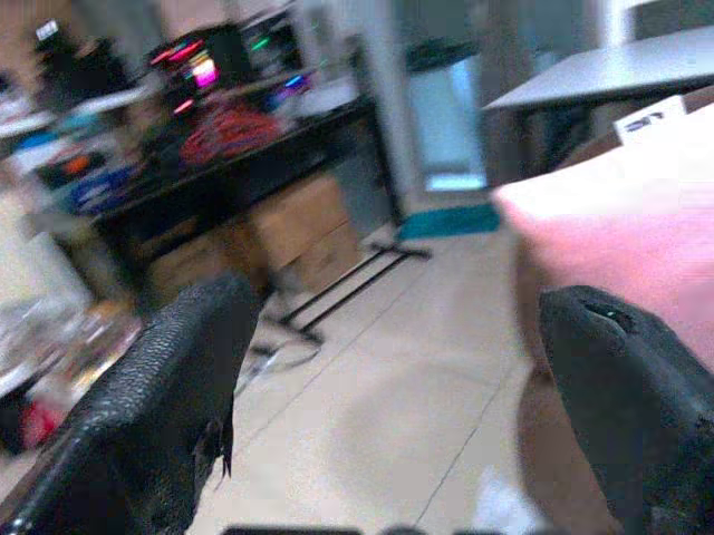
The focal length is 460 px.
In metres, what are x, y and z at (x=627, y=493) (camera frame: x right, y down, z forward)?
(0.041, 0.035, 0.071)

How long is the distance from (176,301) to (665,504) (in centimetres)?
8.2

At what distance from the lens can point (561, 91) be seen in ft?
3.205

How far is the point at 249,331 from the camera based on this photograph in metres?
0.095

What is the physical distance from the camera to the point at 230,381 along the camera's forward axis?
8.5 centimetres

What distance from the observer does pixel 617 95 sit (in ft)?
2.921

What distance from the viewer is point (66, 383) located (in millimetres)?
1299

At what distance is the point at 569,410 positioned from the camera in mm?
92

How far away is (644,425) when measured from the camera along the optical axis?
0.222 ft

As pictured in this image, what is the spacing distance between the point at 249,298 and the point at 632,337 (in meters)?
0.073

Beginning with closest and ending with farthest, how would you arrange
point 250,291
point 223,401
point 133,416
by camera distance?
point 133,416 → point 223,401 → point 250,291

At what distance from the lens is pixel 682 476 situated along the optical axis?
0.202 ft

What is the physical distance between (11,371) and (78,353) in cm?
36.7

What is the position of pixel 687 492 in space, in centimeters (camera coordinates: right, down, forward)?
(4.4, 3.1, 6.2)

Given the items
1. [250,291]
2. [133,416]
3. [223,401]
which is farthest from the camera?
[250,291]

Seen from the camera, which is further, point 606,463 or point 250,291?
point 250,291

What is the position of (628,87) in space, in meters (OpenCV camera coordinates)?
(0.511, -0.348, 0.879)

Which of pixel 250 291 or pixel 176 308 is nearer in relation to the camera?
pixel 176 308

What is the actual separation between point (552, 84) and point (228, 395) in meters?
1.195

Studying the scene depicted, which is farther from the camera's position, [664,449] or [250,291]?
[250,291]

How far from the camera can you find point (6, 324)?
1354mm

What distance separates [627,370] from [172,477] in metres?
0.072

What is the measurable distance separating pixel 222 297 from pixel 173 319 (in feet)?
0.037
